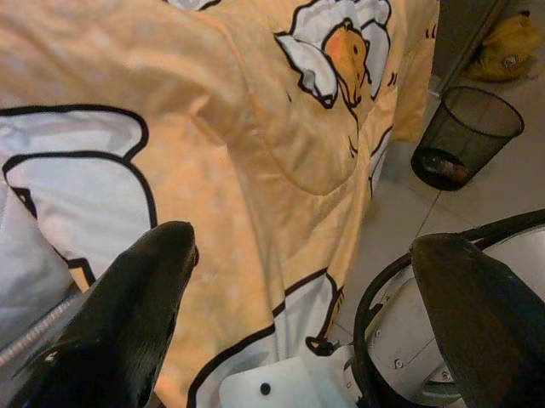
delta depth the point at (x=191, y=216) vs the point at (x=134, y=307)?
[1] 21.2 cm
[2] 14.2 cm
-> [1]
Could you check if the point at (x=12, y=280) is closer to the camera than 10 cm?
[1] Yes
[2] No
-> [2]
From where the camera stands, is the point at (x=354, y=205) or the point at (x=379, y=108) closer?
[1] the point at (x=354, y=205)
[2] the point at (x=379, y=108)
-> [1]
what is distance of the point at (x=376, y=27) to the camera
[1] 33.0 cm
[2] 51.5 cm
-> [2]
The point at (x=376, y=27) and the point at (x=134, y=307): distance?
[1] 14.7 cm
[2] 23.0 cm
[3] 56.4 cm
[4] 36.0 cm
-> [3]
